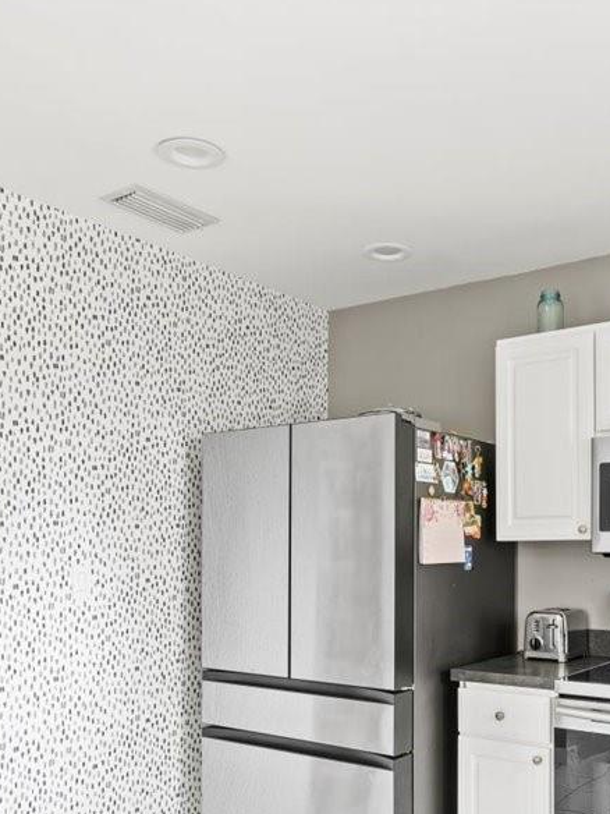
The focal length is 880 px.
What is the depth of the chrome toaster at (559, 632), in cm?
324.2
